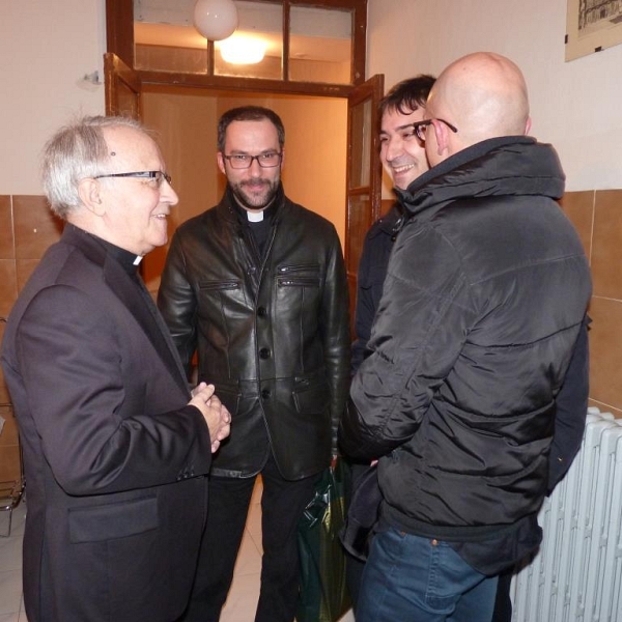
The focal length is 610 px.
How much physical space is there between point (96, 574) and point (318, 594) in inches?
39.0

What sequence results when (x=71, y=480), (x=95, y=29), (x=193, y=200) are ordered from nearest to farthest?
(x=71, y=480)
(x=95, y=29)
(x=193, y=200)

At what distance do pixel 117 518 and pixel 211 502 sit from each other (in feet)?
2.49

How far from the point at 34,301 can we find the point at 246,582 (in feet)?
6.27

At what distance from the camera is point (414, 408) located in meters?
1.11

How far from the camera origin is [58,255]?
1.16m

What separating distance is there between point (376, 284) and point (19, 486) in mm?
2481

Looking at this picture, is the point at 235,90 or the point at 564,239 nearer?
the point at 564,239

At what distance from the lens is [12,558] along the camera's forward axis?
2.77m

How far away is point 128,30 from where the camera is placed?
3.18m

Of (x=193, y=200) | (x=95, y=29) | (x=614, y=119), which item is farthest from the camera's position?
(x=193, y=200)

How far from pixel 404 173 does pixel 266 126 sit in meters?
0.50

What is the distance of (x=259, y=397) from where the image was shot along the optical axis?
1.86 metres

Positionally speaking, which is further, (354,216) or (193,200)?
(193,200)

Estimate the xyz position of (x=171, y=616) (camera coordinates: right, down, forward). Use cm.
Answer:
(-30, 66, 130)

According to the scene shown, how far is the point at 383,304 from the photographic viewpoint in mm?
1126

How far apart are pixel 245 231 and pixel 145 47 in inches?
73.7

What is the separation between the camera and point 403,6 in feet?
9.95

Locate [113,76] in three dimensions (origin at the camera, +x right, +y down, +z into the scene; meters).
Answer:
(-0.90, -1.07, 2.76)

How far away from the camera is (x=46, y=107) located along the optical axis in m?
3.16

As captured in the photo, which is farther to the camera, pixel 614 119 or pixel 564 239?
pixel 614 119

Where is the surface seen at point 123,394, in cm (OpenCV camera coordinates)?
(-35, 16, 113)

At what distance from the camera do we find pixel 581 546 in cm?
170
